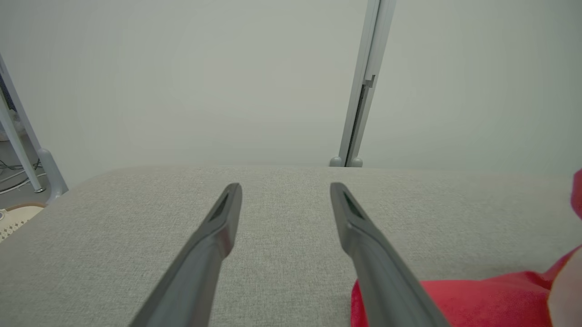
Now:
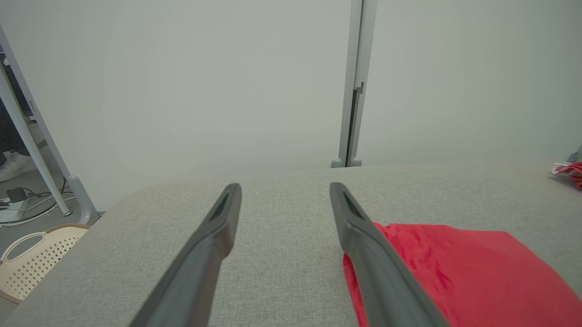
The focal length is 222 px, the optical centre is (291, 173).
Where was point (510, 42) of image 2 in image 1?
[534, 50]
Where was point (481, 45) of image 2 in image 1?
[504, 49]
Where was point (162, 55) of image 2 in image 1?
[151, 21]
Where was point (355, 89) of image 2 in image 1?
[365, 83]
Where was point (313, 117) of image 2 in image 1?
[316, 109]
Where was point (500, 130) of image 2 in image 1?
[511, 143]
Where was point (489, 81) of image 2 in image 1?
[507, 89]
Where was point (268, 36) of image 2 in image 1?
[274, 11]
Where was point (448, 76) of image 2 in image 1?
[465, 79]
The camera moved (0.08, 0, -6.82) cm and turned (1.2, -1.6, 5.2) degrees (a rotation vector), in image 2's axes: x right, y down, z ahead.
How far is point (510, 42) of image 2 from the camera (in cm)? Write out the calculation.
Match in image 1: (534, 50)
Lens distortion: too large to triangulate
Depth ≈ 67.1 cm
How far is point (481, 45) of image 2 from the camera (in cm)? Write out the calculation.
Match in image 1: (504, 49)
Lens distortion: too large to triangulate
Depth ≈ 67.3 cm
